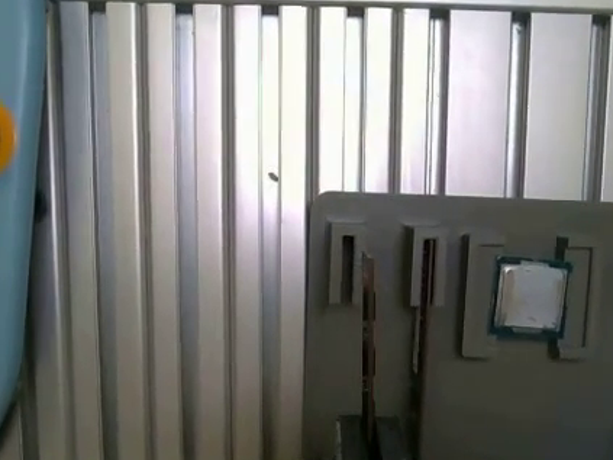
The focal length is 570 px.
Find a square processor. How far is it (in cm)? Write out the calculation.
Pixel: (529, 299)
Edge pixels: (526, 336), (534, 260)
Size in pixels = √((534 - 526)² + (336 - 260)²) = 76 px
Physical size ≈ 3.6 cm
Depth = focal length × physical size / size in pixels = 570 × 3.6 / 76 = 27.0 cm
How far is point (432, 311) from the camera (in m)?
0.274
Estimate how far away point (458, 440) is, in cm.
28.3
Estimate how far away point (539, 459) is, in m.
0.286
